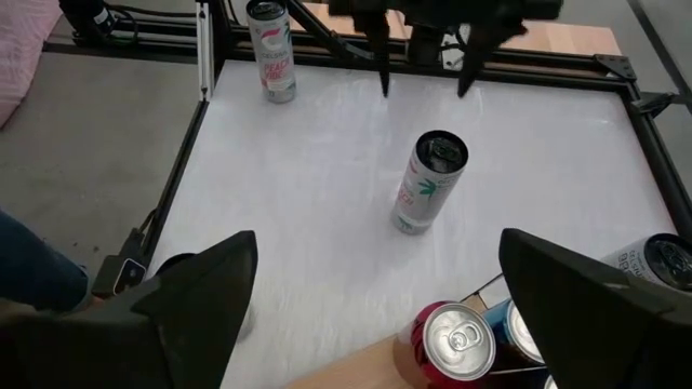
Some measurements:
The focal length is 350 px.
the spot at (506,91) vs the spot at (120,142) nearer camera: spot at (506,91)
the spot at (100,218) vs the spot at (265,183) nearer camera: spot at (265,183)
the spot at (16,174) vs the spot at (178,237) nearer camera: spot at (178,237)
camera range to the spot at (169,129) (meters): 1.59
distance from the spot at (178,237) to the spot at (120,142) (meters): 1.36
